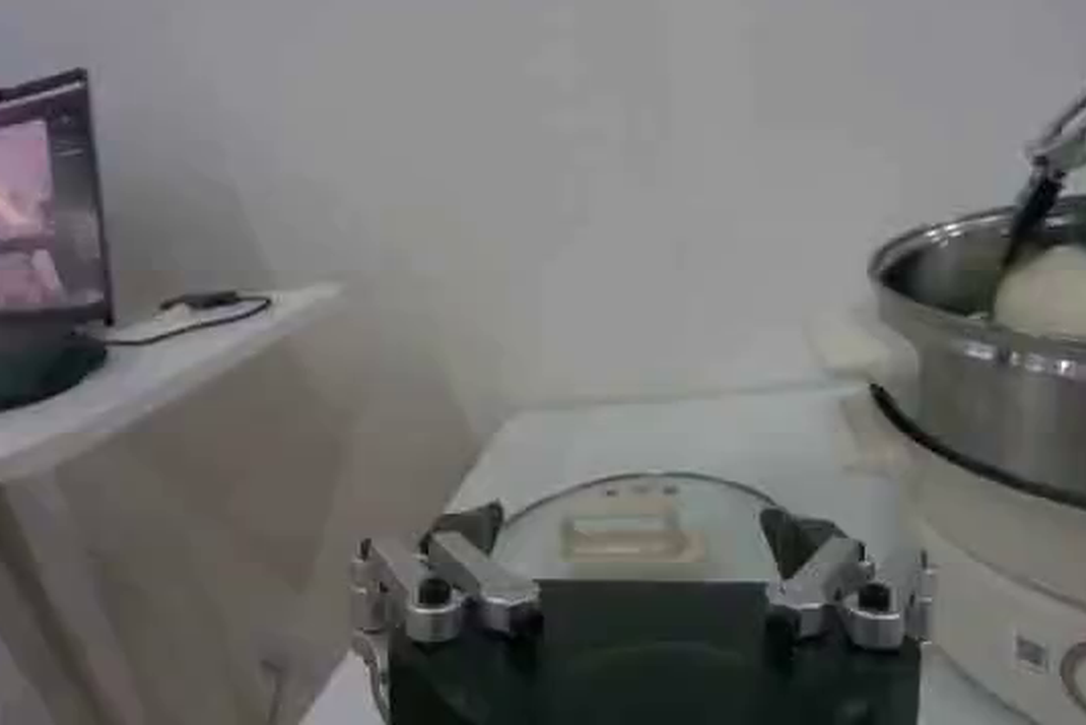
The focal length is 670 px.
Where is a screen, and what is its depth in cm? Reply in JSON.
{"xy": [29, 202], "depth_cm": 74.3}
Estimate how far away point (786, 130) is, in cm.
66.9
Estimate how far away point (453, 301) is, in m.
0.83
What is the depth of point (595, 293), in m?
0.78
